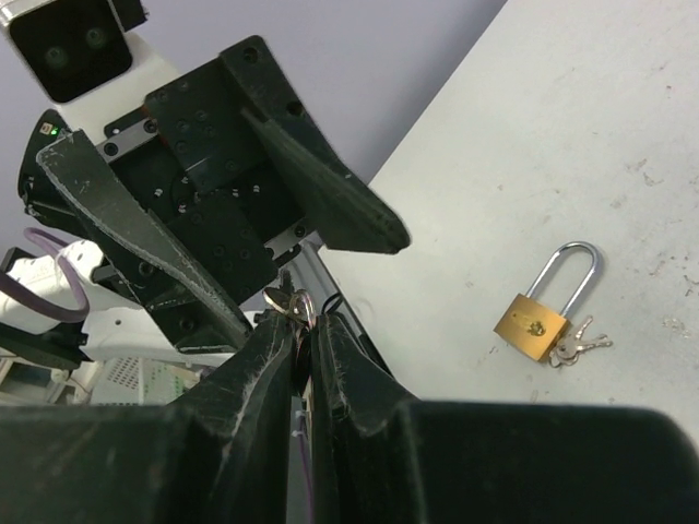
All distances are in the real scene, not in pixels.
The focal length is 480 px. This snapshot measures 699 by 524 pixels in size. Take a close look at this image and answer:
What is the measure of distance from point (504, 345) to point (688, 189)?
0.204 meters

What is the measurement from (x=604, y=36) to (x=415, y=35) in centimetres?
26.2

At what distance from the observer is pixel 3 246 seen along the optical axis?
0.640 metres

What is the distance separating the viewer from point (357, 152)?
0.773 m

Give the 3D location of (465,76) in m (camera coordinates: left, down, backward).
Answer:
(-0.165, -0.265, -0.691)

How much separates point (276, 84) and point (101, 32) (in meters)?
0.077

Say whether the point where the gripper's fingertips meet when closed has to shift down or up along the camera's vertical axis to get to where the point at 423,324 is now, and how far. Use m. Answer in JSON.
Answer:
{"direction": "down", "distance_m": 0.056}

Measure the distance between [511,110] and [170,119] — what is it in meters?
0.499

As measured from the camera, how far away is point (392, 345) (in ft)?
1.932

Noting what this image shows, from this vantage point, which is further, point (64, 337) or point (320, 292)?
point (320, 292)

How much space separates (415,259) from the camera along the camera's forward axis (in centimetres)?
62.0

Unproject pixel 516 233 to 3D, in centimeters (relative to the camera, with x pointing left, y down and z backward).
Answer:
(-17.7, -3.1, -52.3)

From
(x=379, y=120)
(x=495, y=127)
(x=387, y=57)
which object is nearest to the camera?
(x=495, y=127)

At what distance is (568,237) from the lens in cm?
47.6

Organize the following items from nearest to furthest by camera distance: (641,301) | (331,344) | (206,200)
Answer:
(331,344)
(206,200)
(641,301)

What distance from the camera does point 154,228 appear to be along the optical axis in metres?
0.172

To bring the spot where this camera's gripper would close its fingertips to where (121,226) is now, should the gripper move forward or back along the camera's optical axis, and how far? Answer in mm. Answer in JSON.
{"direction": "forward", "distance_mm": 23}

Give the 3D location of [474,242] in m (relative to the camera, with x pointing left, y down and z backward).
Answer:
(-0.143, -0.022, -0.559)

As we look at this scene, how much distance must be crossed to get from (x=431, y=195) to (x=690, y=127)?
284 millimetres

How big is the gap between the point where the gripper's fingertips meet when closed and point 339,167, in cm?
6.6

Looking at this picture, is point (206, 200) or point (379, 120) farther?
point (379, 120)

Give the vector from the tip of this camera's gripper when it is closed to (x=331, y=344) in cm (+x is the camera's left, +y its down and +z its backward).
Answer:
(-1.1, 0.1, 3.9)

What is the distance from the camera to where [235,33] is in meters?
0.614

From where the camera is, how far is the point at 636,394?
15.01 inches

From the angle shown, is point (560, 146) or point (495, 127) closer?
point (560, 146)

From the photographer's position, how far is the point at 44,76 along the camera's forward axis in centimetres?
18.4

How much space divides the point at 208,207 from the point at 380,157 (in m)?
0.611
